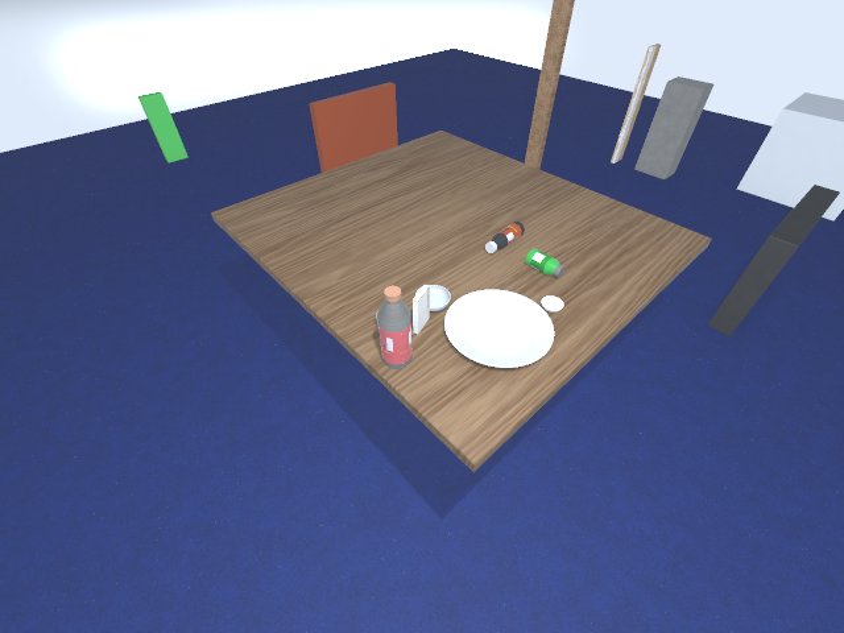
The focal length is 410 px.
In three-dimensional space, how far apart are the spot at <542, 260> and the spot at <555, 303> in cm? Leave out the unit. 12.5
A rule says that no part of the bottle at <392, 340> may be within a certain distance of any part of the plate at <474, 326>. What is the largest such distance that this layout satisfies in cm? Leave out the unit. 8.1
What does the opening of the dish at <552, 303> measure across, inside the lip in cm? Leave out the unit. 4.6
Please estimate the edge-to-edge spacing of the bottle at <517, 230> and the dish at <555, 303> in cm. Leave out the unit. 19.6
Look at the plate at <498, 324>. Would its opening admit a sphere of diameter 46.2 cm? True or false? False
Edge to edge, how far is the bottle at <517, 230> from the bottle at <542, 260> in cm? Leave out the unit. 7.7
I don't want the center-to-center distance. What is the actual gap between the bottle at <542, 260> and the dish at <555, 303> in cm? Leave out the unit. 7.0
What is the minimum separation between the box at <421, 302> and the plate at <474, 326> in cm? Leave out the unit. 3.8
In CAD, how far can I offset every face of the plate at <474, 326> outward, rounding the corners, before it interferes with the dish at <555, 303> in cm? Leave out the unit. 1.8
